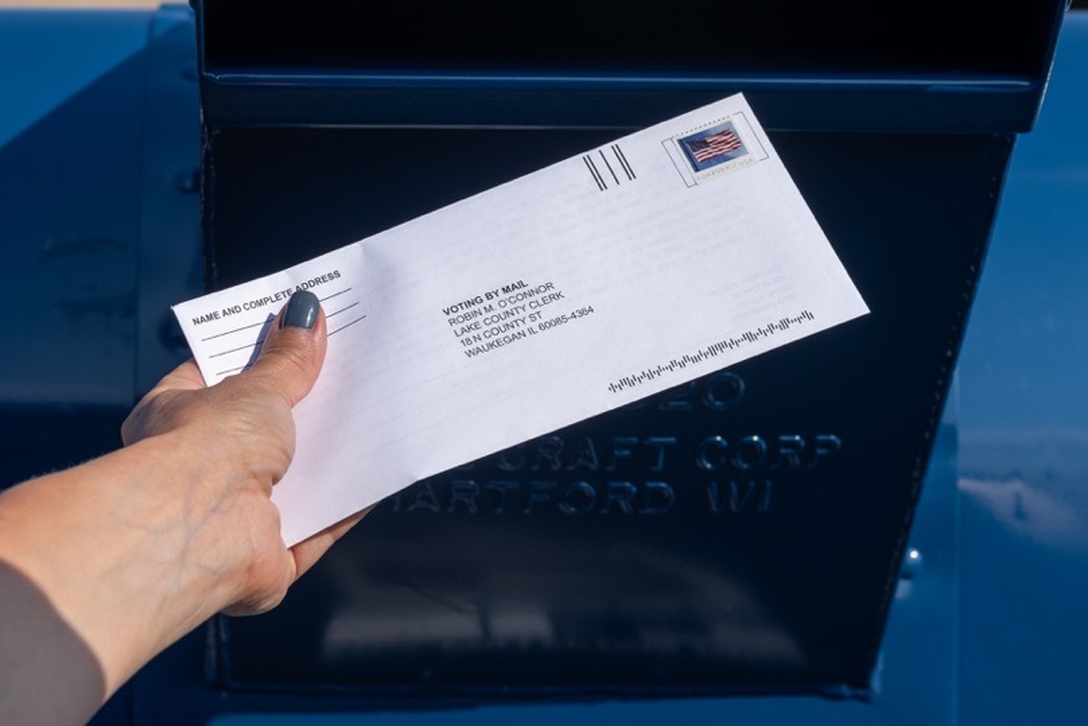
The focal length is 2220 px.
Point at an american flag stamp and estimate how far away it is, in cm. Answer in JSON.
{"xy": [714, 150], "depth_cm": 84.3}
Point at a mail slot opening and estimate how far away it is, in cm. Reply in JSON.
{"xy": [633, 20], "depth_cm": 91.0}
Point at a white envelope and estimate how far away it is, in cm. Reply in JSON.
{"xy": [537, 305], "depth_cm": 85.2}
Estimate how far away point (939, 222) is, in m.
0.87
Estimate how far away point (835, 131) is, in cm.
84.7
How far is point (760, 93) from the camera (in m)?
0.84
